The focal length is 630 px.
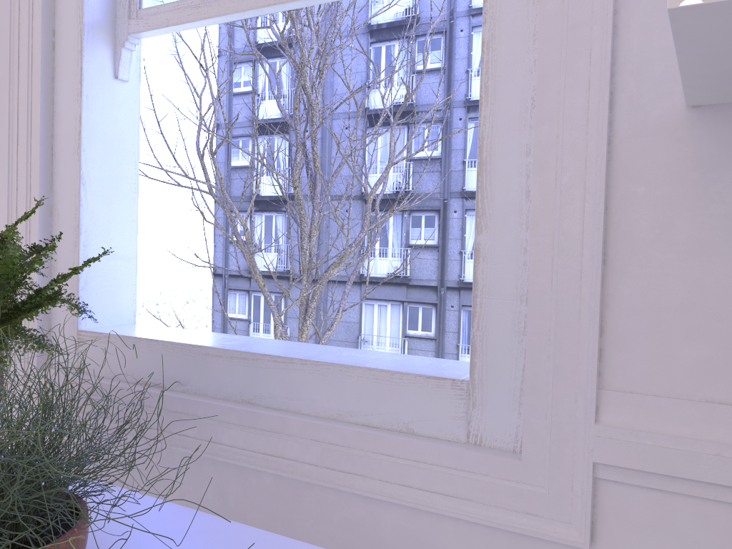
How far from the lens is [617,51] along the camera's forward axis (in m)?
0.93

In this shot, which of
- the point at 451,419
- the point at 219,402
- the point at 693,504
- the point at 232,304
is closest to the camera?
the point at 693,504

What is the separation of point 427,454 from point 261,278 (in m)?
2.10

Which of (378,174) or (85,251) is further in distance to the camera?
(378,174)

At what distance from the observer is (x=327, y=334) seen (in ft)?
11.3

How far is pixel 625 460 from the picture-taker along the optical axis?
0.91m

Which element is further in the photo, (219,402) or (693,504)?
(219,402)

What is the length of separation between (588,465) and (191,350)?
0.85 meters

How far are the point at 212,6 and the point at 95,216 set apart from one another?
1.94 ft

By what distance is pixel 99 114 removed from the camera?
5.26 ft

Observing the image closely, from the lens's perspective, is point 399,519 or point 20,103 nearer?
point 399,519

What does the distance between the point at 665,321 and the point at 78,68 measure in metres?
1.43

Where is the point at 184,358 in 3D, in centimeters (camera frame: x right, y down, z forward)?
(-40, 19, 140)

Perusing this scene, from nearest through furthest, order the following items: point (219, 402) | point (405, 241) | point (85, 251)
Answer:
point (219, 402) → point (85, 251) → point (405, 241)

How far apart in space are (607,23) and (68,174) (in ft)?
4.22

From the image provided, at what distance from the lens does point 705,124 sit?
0.87 m

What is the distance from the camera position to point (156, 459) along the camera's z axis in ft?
4.59

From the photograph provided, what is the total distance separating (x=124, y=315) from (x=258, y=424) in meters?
0.64

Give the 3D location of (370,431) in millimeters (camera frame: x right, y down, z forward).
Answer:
(8, 284, 1145)

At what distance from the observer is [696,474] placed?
2.83ft

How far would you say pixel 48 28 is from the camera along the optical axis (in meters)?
1.59

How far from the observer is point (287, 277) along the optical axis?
5.33 m

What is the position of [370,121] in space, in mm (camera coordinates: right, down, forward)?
(36, -1190, 4920)
